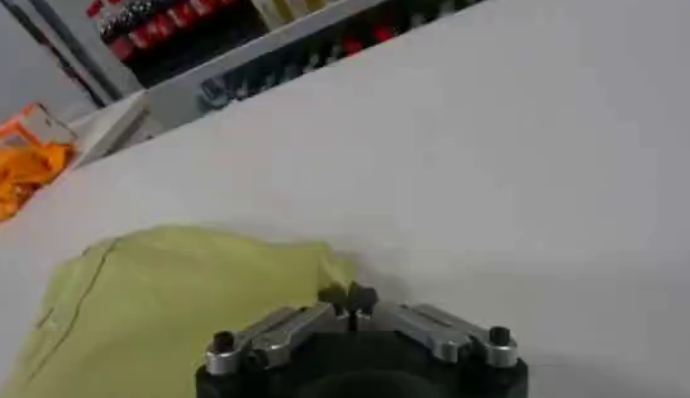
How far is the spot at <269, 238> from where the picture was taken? about 29.7 centimeters
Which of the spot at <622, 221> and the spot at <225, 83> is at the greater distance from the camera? the spot at <225, 83>
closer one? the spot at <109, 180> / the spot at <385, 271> the spot at <385, 271>
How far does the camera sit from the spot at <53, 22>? about 172.0 centimeters
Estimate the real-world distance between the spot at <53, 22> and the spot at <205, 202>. about 187.4 centimeters
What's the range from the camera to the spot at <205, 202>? about 38.0 centimeters
